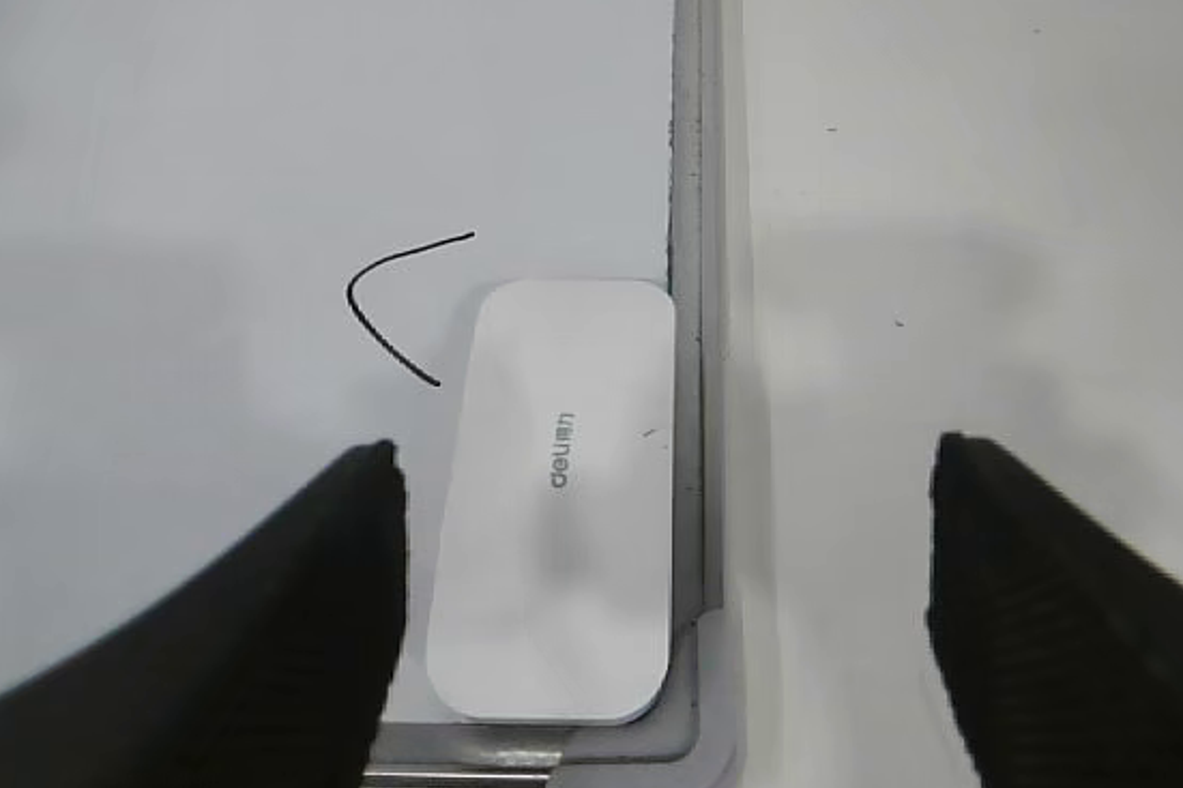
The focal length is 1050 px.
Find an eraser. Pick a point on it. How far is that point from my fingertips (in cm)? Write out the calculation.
Where the fingertips would meet: at (662, 507), depth ~ 12.1 cm
Eraser: at (555, 497), depth ~ 27.8 cm
Ahead = object depth - fingertip depth = 27.8 - 12.1 = 15.7 cm
Right of the fingertips ~ -3.0 cm
Down from the fingertips ~ 3.0 cm
Total distance = sqrt(ahead**2 + right**2 + down**2) = sqrt(15.7**2 + (-3.0)**2 + 3.0**2) = 16.3 cm
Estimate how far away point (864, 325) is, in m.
0.36
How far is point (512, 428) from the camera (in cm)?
29.1
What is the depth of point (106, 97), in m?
0.41
